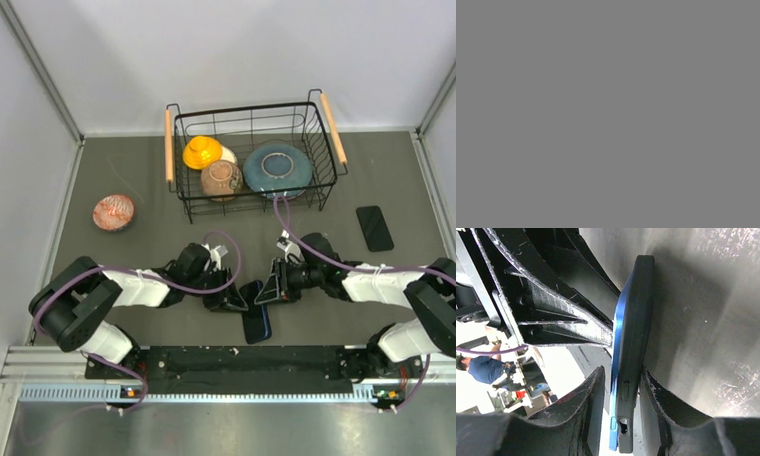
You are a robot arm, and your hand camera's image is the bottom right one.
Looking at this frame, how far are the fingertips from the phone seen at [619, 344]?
Estimated at 2.7 centimetres.

